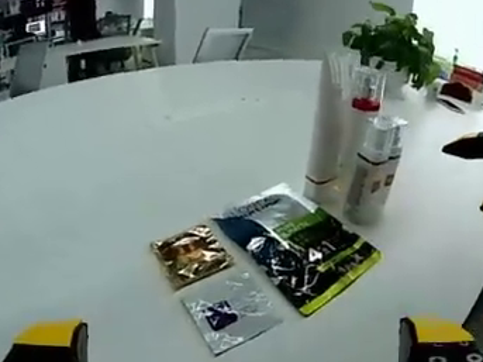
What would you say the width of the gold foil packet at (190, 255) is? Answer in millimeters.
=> 61 millimeters
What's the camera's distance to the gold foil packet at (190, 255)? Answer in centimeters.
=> 28.2 centimeters
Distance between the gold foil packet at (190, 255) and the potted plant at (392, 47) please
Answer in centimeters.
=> 96.3 centimeters
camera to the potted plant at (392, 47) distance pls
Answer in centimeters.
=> 84.3 centimeters
